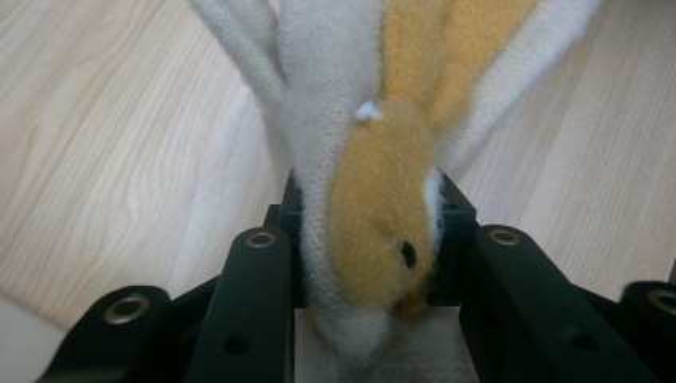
<question>Could you estimate how far point (595, 192) is from the camera?
A: 362 millimetres
B: 191 millimetres
C: 101 millimetres
D: 687 millimetres</question>
<answer>B</answer>
<question>Does point (638, 209) or point (404, 315) sit farther from the camera?
A: point (404, 315)
B: point (638, 209)</question>
<answer>B</answer>
<question>how far apart point (402, 99) and point (404, 315)
A: 30 millimetres
B: 17 millimetres
C: 53 millimetres
D: 10 millimetres</question>
<answer>C</answer>
<question>Out of point (265, 136) and point (310, 144), which is closer in?
A: point (310, 144)
B: point (265, 136)</question>
<answer>A</answer>
